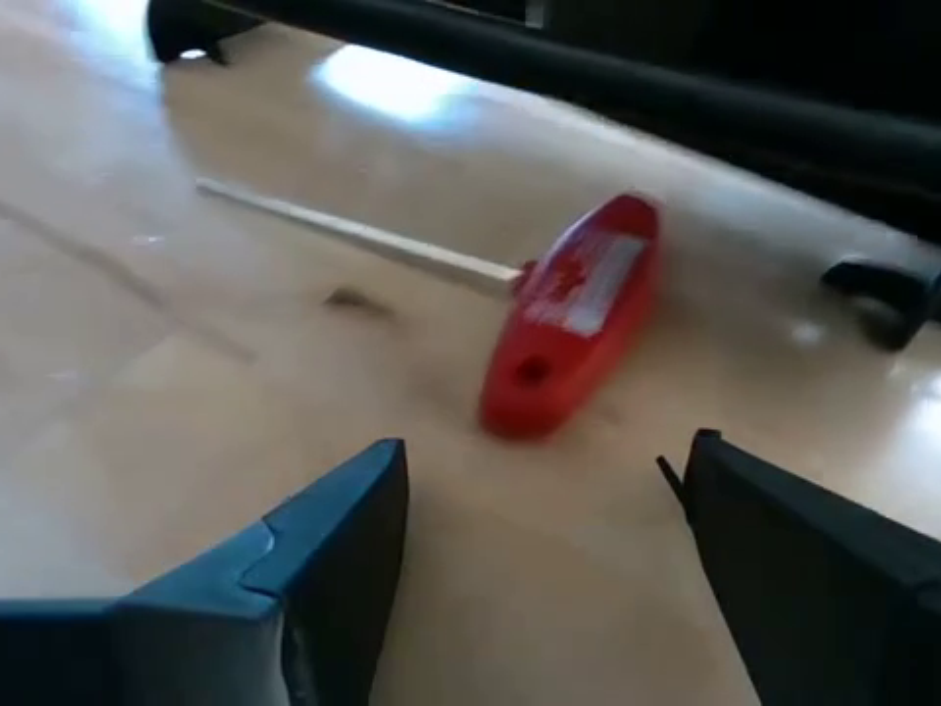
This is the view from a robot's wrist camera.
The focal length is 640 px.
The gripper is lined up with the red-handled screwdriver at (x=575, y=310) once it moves 7 mm right and 18 mm up.
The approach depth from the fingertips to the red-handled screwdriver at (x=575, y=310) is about 31 mm.
